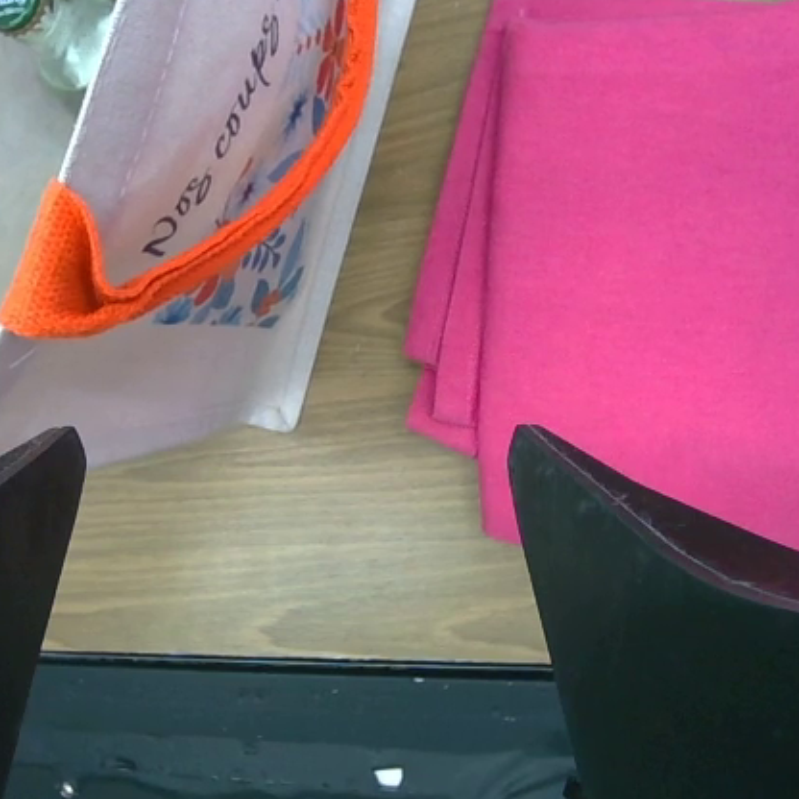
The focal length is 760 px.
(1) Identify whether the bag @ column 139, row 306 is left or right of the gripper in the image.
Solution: left
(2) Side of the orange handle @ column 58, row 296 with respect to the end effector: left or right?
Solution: left
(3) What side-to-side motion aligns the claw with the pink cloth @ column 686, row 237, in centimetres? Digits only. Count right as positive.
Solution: 17.1
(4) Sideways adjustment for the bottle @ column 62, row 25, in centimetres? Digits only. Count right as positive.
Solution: -9.8
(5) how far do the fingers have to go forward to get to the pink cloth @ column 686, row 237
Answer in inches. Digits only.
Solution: 6.8
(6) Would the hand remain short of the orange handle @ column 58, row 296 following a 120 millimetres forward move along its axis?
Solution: nope
